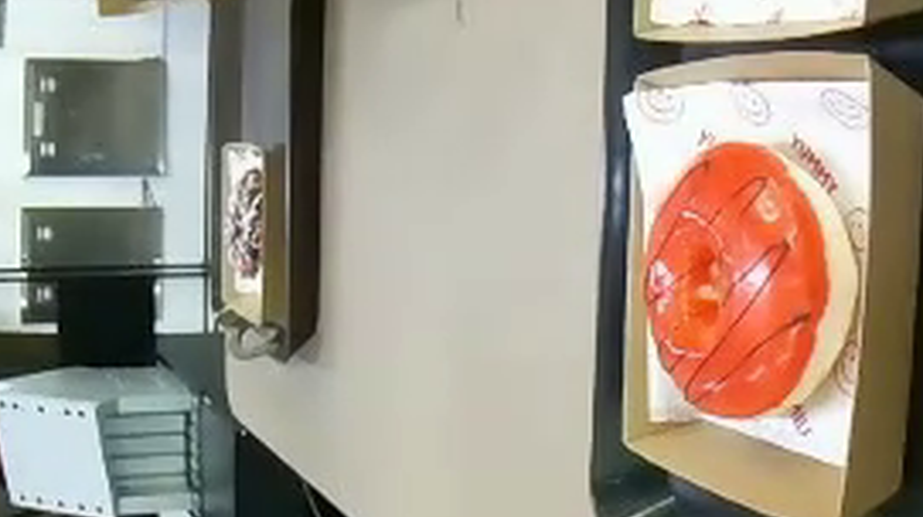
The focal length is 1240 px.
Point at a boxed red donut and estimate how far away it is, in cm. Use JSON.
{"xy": [778, 168], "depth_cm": 39.0}
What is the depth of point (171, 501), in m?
2.197
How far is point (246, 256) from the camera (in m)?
1.019
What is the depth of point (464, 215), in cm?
70.4
